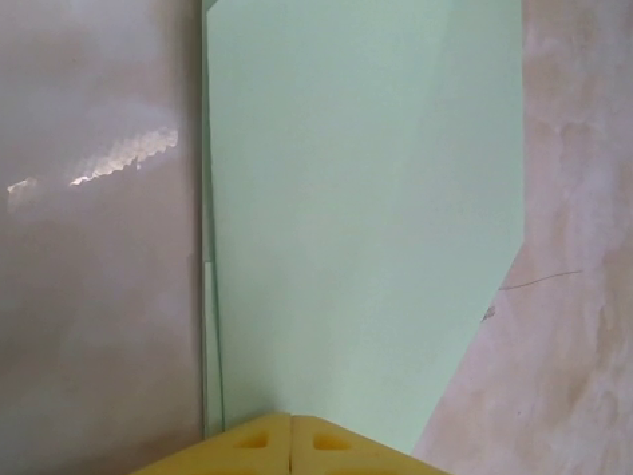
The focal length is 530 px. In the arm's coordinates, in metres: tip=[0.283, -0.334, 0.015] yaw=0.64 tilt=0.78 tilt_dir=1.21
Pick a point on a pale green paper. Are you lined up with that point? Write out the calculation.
Pale green paper: at (366, 42)
Spot straight below the gripper: (280, 437)
Error right in the picture ~ 0.018 m
Error up in the picture ~ 0.074 m
Picture right, in the arm's axes = (cos(yaw), sin(yaw)) = (cos(0.64), sin(0.64)) = (0.802, 0.597)
Picture up, in the arm's axes = (-sin(yaw), cos(yaw)) = (-0.597, 0.802)
Move = error right * picture right + error up * picture up = 0.018 * (0.802, 0.597) + 0.074 * (-0.597, 0.802) = (-0.030, 0.070) m
Target = tip + move = (0.283, -0.334) + (-0.030, 0.070) = (0.253, -0.264) m
Length of the move = sqrt((-0.030)**2 + 0.070**2) = 0.076 m
Lined up (within 0.02 m)? 0.076 >= 0.02, so no
